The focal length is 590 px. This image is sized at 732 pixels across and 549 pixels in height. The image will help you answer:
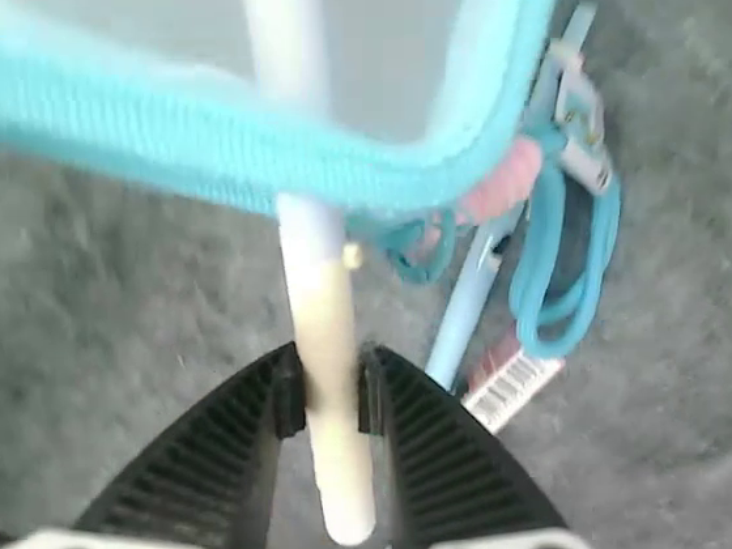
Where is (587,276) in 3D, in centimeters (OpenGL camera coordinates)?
(7.1, -0.1, -18.9)

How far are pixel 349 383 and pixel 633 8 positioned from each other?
0.422ft

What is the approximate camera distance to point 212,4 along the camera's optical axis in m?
0.16

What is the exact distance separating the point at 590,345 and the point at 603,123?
77 mm

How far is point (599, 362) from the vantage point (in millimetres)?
208

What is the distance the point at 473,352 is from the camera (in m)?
0.21

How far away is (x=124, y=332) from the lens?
20.7 centimetres

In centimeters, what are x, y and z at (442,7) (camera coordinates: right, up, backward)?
(2.1, 7.3, -16.1)

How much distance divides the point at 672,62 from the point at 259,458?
6.10 inches

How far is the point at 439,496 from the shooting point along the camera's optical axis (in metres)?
0.09

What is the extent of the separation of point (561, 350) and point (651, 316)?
0.116 ft

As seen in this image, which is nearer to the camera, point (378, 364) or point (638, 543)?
point (378, 364)

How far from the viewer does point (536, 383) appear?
0.20 m

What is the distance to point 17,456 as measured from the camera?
231 mm

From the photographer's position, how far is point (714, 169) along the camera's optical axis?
0.18 meters

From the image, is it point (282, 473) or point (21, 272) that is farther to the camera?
point (282, 473)

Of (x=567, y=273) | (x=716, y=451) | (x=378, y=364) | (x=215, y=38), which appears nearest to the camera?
(x=378, y=364)
